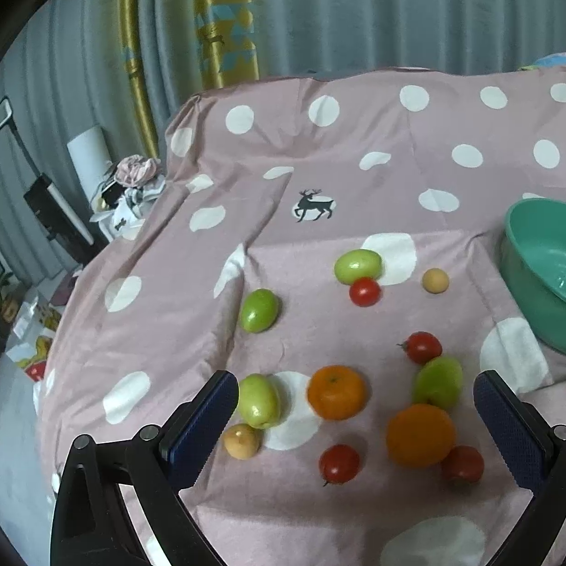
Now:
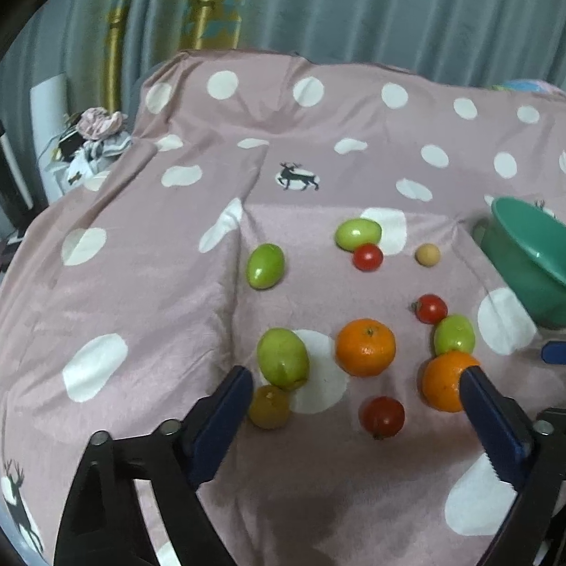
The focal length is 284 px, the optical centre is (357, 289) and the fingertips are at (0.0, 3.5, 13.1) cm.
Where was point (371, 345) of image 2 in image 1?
[333, 393]
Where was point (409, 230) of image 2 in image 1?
[419, 253]
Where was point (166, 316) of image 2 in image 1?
[175, 360]
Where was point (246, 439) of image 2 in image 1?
[219, 464]
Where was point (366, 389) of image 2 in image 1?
[335, 432]
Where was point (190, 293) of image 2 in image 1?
[194, 341]
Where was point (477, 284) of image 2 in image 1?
[485, 314]
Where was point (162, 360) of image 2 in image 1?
[165, 398]
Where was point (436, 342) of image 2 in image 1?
[415, 388]
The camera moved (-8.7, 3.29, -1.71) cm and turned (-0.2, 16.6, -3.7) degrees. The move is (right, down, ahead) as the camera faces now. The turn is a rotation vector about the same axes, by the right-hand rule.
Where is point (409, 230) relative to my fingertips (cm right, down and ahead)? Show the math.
In image 1: (419, 253)
Lens distortion: small
Without the rotation = (419, 253) rotated by (0.2, -16.6, 3.7) degrees = (338, 254)
Shift in x = 338 - 409 = -71 px
Pixels from centre = 338 - 357 = -19 px
Depth = (focal length * move right - pixels from centre * move ahead) / shift = (284 * (-8.7) - (-19) * (-1.71)) / (-71) = (-2470.8 - 32.49) / (-71) = -2503.29 / (-71) = 35.3 cm
Right of the camera ≈ 6.7 cm
Down from the camera ≈ -7.5 cm
From the fingertips = (right, down, depth) - fingertips = (6.7, -7.5, 35.3) - (0.0, 3.5, 13.1) = (6.7, -11.0, 22.2) cm
If I closed now, would that point be between the fingertips? no
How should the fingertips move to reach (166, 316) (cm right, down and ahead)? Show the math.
In image 1: (175, 360)
Lens distortion: too large to triangulate
Depth ≈ 19.2 cm
Right of the camera ≈ -15.5 cm
Down from the camera ≈ 2.1 cm
From the fingertips = (right, down, depth) - fingertips = (-15.5, 2.1, 19.2) - (0.0, 3.5, 13.1) = (-15.5, -1.4, 6.1) cm
If I closed now, would that point be between the fingertips? no
